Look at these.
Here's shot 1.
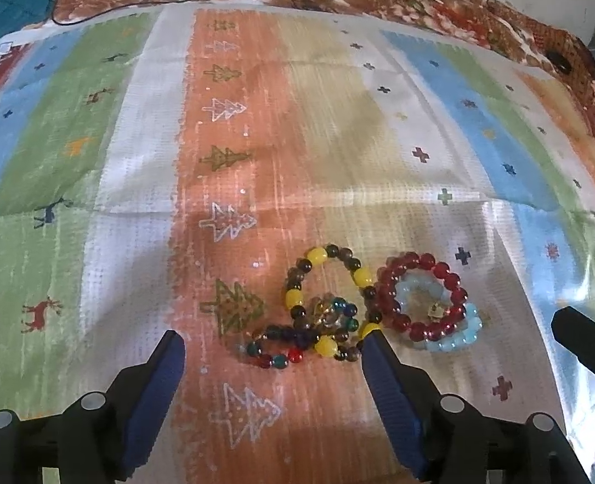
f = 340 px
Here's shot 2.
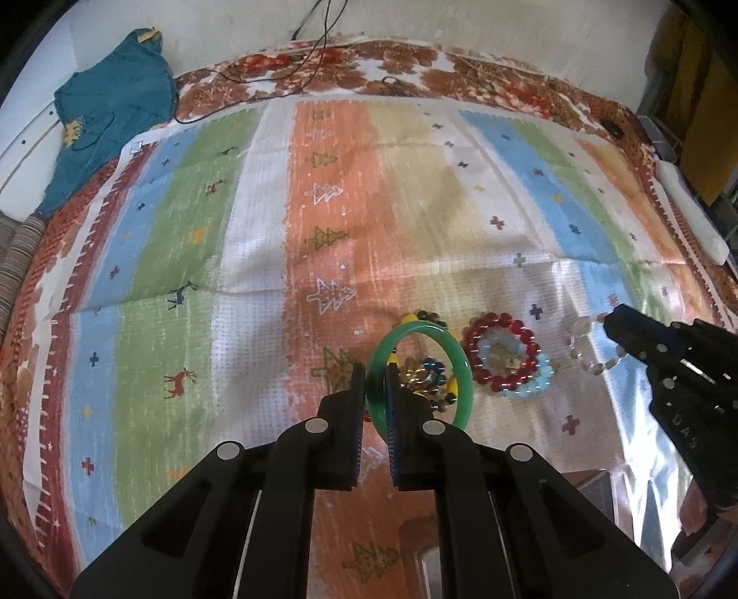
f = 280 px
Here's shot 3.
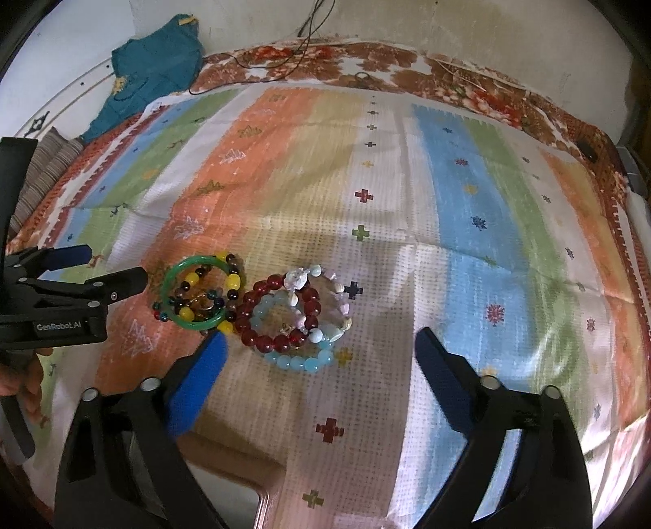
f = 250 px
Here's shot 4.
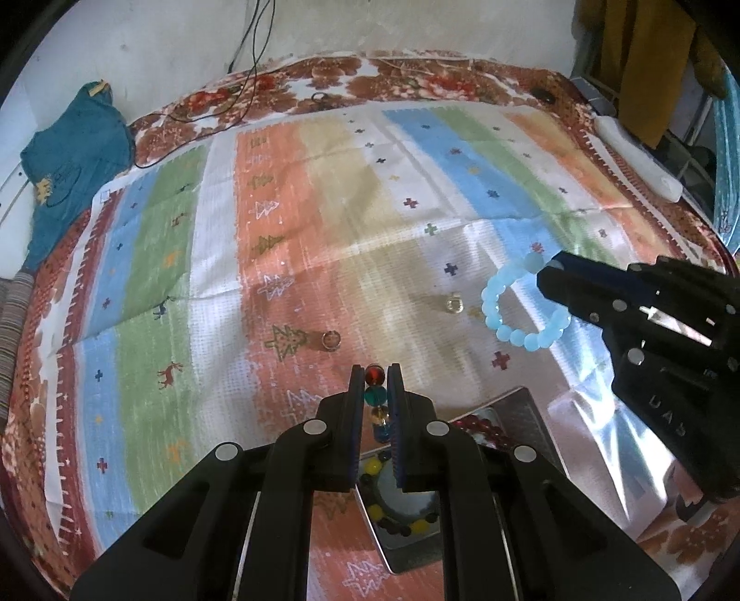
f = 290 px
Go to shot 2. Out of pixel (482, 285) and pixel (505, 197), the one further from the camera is pixel (505, 197).
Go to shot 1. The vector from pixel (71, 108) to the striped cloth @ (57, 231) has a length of sixteen centimetres.
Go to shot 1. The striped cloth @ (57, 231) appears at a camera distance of twenty-one centimetres.
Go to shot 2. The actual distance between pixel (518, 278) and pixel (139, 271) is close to forty centimetres.
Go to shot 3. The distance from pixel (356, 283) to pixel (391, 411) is eleven centimetres.
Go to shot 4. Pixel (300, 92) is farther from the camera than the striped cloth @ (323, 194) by nineteen centimetres.
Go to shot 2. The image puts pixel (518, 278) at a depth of twenty-six centimetres.
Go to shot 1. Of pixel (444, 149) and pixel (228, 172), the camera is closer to pixel (228, 172).
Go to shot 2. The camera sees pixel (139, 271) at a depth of twenty-three centimetres.
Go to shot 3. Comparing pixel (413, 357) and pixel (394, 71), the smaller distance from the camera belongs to pixel (413, 357).
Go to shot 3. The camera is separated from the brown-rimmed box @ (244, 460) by fourteen centimetres.
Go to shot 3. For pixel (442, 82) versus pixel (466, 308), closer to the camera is pixel (466, 308).
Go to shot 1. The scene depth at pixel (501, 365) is twenty-one centimetres.
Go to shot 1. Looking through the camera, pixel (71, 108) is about twenty-eight centimetres away.
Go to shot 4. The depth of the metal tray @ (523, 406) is eighteen centimetres.
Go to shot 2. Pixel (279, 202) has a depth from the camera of twenty-eight centimetres.
